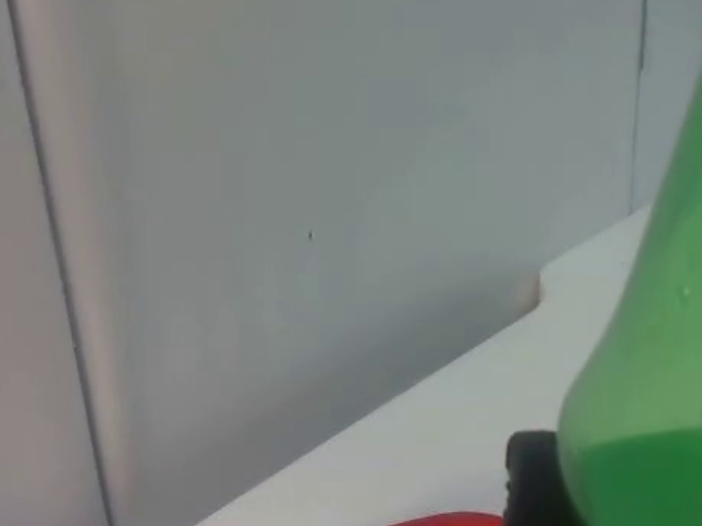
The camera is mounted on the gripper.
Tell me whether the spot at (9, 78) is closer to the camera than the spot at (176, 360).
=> yep
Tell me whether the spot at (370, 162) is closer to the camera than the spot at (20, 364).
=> nope
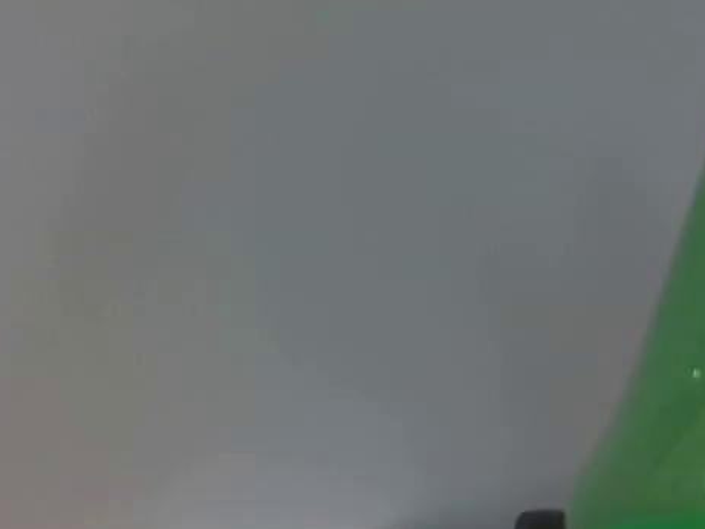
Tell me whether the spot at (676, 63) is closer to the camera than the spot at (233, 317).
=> yep
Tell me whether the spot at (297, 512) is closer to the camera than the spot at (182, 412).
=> nope
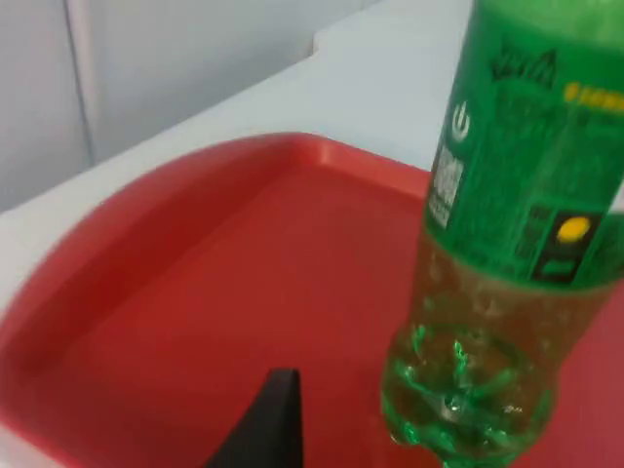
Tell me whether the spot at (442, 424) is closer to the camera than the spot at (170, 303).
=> yep
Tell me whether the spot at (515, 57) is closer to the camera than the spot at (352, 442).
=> yep
